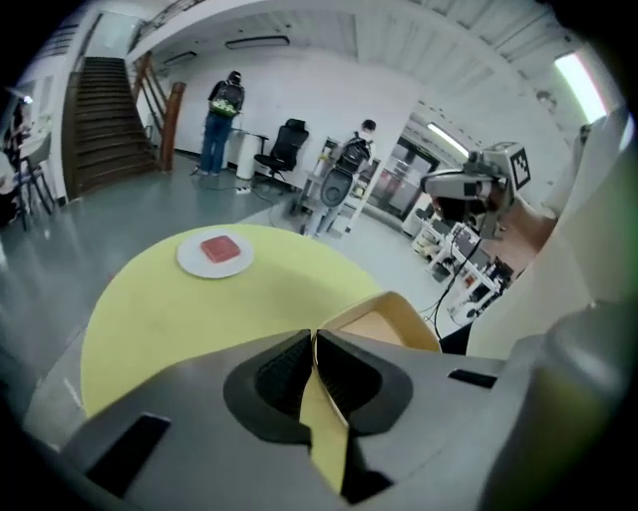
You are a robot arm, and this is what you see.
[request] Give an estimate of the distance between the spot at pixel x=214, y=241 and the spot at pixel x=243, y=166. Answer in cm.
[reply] About 240.0 cm apart.
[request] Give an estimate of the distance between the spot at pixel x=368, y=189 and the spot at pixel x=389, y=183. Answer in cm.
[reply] About 235.5 cm apart.
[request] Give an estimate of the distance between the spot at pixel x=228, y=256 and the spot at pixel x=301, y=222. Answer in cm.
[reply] About 209.6 cm apart.
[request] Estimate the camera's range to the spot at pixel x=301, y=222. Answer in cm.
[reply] Roughly 229.4 cm from the viewpoint.
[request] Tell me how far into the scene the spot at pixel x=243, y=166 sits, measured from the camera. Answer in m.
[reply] The spot at pixel x=243, y=166 sits about 2.010 m away.
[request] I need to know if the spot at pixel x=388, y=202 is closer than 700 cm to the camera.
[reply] Yes
